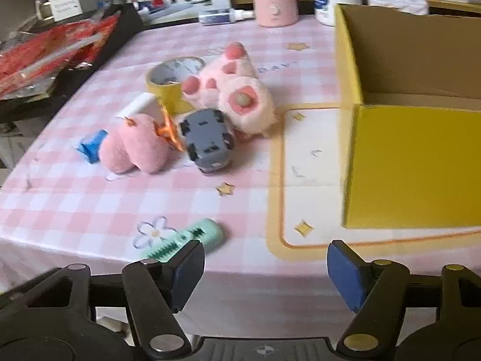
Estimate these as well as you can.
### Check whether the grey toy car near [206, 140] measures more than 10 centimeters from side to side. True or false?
False.

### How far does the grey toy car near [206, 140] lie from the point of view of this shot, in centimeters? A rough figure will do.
31 centimeters.

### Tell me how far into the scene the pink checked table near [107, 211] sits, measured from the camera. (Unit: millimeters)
306 millimeters.

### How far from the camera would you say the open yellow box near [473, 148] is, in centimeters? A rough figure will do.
19 centimeters.

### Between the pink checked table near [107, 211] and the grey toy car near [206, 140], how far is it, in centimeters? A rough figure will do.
12 centimeters.

